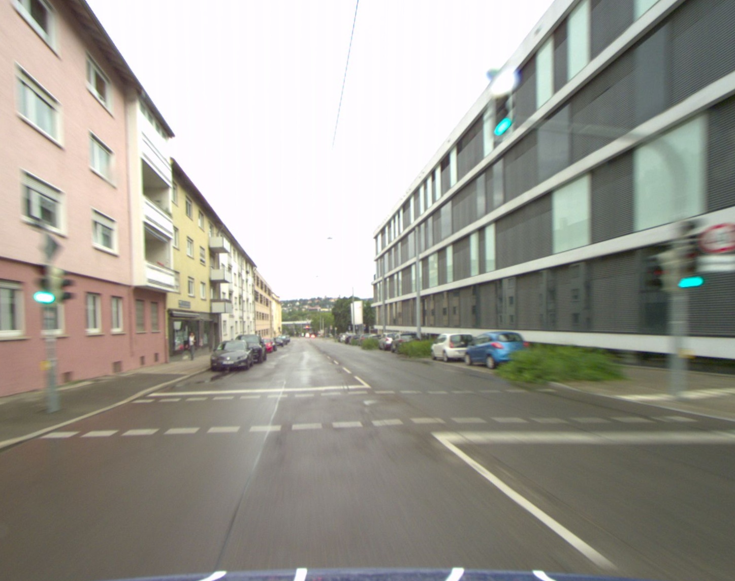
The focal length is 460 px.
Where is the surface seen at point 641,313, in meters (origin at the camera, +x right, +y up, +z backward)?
(9.48, -0.93, -18.00)

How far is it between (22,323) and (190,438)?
25.1 ft

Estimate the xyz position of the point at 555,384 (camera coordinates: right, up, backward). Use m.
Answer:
(5.07, -2.65, -13.50)

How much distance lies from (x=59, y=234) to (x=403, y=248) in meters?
45.3

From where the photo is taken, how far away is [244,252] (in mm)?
59098

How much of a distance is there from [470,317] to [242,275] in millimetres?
32949

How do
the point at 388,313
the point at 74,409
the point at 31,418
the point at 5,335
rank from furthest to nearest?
the point at 388,313 → the point at 5,335 → the point at 74,409 → the point at 31,418

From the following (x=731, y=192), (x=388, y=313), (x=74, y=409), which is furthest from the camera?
(x=388, y=313)

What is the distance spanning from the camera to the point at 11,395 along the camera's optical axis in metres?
10.5

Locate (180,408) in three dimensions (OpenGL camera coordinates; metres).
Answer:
(-4.52, -2.82, -10.34)

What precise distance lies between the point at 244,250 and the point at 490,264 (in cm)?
3559

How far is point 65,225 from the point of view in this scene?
13684 millimetres

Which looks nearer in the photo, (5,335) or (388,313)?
(5,335)

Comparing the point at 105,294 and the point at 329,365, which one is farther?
the point at 329,365

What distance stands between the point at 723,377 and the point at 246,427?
13909 mm

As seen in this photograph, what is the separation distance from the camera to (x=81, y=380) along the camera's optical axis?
1407 cm

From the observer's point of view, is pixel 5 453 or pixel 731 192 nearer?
pixel 5 453

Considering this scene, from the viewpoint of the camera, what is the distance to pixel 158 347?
22.5 metres

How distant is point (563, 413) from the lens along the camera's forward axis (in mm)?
9775

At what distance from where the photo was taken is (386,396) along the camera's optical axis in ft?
39.2

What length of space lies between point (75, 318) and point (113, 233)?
4872 mm

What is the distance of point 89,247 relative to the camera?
49.7ft

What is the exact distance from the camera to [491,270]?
1215 inches
